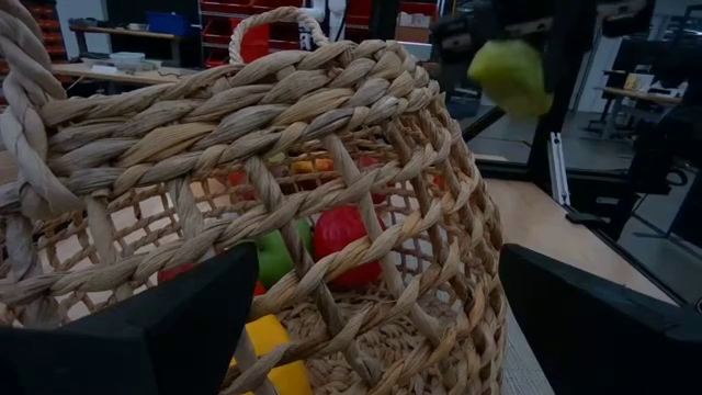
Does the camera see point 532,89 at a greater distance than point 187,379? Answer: yes
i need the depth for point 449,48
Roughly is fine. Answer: 389 millimetres
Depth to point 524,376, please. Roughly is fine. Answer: 286 millimetres
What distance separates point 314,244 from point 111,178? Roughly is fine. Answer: 277 millimetres
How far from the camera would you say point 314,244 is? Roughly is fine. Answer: 362 millimetres
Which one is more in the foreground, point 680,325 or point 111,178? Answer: point 680,325
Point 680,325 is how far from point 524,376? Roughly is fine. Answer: 270 millimetres
